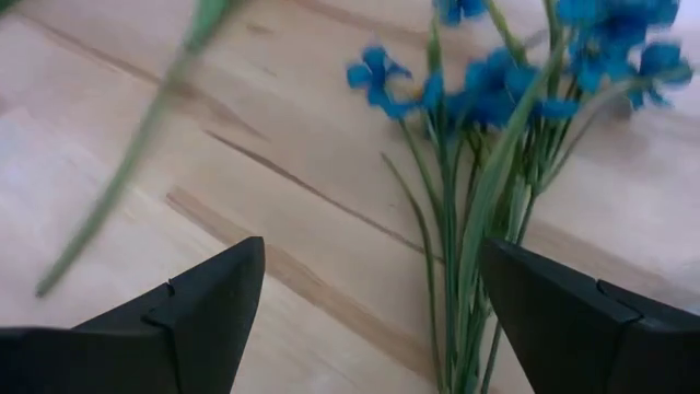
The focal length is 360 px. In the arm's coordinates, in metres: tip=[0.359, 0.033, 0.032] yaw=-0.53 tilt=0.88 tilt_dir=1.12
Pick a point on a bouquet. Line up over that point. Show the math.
Bouquet: pixel (514, 119)
Where the gripper would land: (385, 292)
Error right in the image ≈ 0.054 m
Error up in the image ≈ 0.056 m
Image right, in the arm's axes = (cos(yaw), sin(yaw)) = (cos(-0.53), sin(-0.53)) = (0.863, -0.506)
Image up, in the arm's axes = (-sin(yaw), cos(yaw)) = (0.506, 0.863)
Move = error right × image right + error up × image up = 0.054 × (0.863, -0.506) + 0.056 × (0.506, 0.863) = (0.075, 0.021) m
Target = tip + move = (0.359, 0.033) + (0.075, 0.021) = (0.434, 0.054) m
Length of the move = √(0.075² + 0.021²) = 0.078 m
Lined up before moving (within 0.02 m)? 0.078 ≥ 0.02, so no
